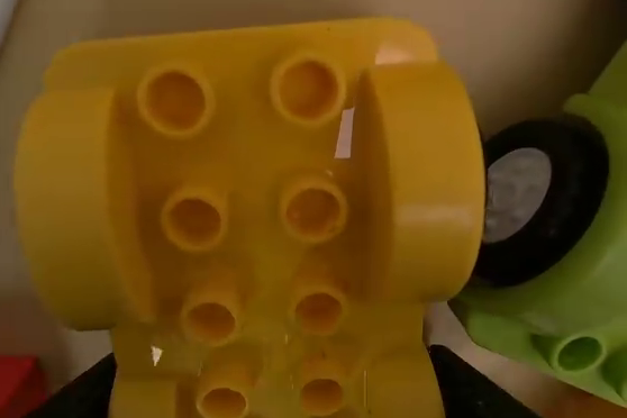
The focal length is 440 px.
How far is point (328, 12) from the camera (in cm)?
7.3
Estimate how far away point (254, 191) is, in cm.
6.0
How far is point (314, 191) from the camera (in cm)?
5.9
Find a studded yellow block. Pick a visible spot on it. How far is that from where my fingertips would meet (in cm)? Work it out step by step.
Where the fingertips would meet: at (279, 372), depth: about 9.5 cm
Studded yellow block: at (257, 175), depth: about 6.0 cm
Forward = object depth - fingertip depth = 6.0 - 9.5 = -3.5 cm
Right of the fingertips: about -0.3 cm
Down from the fingertips: about -4.0 cm
Total distance = sqrt(forward^2 + right^2 + down^2) = sqrt((-3.5)^2 + (-0.3)^2 + (-4.0)^2) = 5.3 cm
